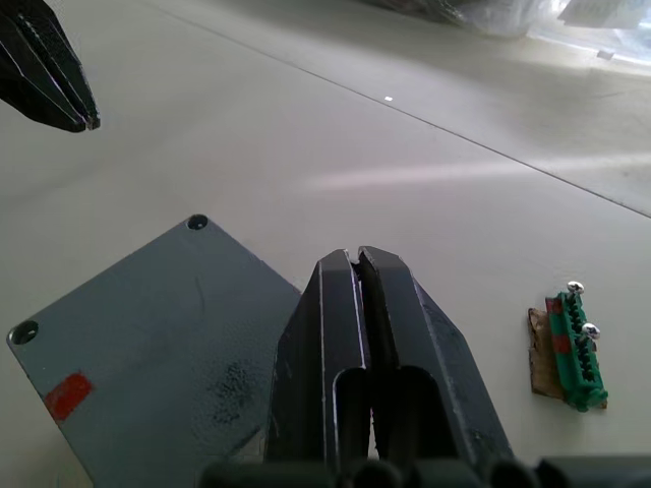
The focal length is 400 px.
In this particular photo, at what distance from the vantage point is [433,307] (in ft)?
0.232

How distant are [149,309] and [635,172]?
279 mm

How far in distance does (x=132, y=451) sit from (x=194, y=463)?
1.7cm

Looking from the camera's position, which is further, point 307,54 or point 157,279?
point 307,54

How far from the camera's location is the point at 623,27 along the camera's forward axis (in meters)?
0.334

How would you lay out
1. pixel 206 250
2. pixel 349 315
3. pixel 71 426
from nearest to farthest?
pixel 349 315, pixel 71 426, pixel 206 250

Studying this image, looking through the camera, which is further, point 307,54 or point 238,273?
point 307,54

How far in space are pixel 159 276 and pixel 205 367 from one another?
4.0 cm

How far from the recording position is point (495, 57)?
0.352m

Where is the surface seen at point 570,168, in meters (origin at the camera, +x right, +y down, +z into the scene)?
(0.152, -0.045, 0.246)

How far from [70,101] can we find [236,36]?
0.288m

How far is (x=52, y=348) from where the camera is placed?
118mm

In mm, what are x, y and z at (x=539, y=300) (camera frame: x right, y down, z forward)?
(98, 28, 181)

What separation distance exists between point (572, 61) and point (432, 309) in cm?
37.9

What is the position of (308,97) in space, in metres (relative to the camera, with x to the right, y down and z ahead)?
(-0.013, -0.110, 0.305)

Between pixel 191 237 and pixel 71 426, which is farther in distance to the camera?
pixel 191 237

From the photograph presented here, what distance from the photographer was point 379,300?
72 millimetres

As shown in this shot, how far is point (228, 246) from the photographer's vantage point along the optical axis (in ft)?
0.454

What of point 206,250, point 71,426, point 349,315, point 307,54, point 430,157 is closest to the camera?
point 349,315

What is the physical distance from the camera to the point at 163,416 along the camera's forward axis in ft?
0.337

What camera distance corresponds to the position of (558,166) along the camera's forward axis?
0.248m

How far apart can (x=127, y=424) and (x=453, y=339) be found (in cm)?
8.7

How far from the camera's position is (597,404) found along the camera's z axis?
5.83 inches
